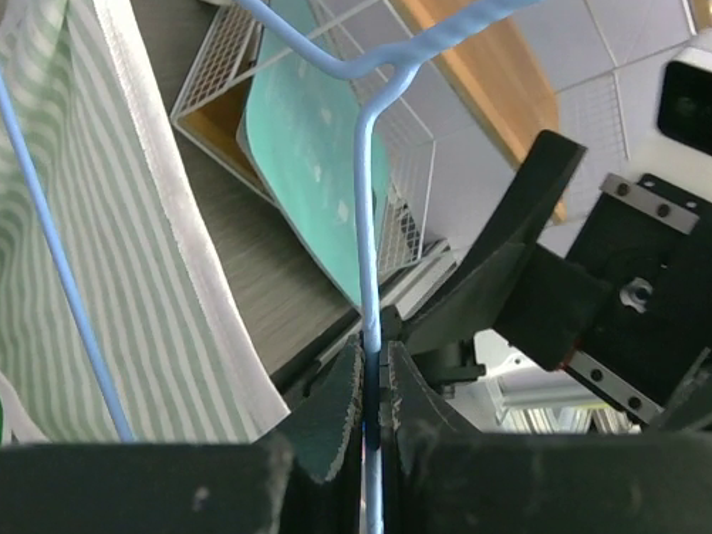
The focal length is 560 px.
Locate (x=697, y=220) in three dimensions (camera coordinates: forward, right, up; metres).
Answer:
(0.220, 0.140, 0.019)

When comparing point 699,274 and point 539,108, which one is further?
point 539,108

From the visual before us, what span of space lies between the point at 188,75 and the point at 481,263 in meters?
0.41

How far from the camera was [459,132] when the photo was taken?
0.80 m

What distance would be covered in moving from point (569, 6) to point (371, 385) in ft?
2.13

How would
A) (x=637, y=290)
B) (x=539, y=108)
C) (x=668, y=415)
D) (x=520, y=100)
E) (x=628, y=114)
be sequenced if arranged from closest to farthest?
(x=668, y=415), (x=637, y=290), (x=520, y=100), (x=539, y=108), (x=628, y=114)

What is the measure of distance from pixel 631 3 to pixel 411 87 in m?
0.28

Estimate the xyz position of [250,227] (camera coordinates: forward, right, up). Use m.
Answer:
(0.568, -0.105, 0.039)

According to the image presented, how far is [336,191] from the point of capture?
0.62 m

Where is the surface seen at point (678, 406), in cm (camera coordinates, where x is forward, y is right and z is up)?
(18.4, 11.1, -4.8)

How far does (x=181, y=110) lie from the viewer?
0.52 meters

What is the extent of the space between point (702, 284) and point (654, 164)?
2.29 inches

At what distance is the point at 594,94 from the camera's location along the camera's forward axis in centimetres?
64.9

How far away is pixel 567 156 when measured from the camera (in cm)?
24.7

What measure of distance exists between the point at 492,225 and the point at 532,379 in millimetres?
735

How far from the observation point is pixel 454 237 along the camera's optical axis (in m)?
0.89

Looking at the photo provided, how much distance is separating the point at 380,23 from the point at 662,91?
0.59 m

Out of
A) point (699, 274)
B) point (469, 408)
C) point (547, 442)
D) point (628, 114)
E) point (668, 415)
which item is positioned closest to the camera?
point (547, 442)

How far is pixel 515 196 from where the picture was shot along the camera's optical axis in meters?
0.26

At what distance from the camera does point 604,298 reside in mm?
246

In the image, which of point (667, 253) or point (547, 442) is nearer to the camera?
point (547, 442)

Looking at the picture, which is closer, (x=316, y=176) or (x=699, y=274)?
(x=699, y=274)

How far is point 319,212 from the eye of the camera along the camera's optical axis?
0.57 m
